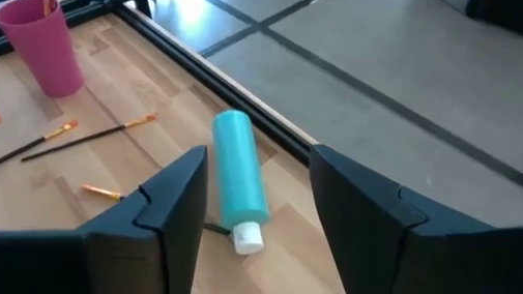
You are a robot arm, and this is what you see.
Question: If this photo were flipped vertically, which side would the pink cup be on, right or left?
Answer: left

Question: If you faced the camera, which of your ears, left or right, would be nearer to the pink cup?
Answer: right

